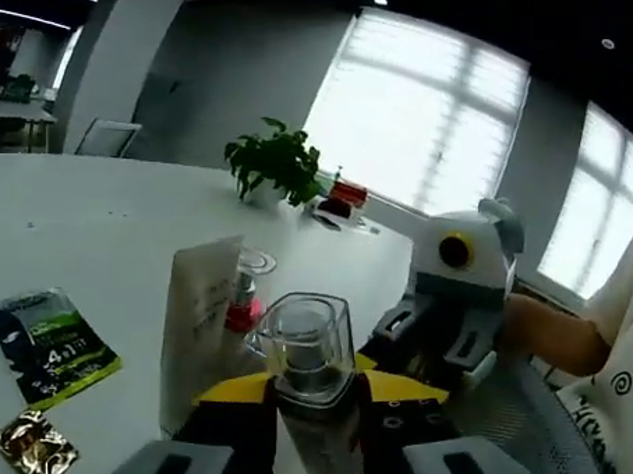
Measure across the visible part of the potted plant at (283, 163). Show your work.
Real size: about 33.7 cm
Edges: (229, 163), (317, 163)
Size in pixels = 317 - 229 = 88 px
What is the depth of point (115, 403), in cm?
18.3
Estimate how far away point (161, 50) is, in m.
2.798
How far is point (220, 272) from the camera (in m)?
0.150
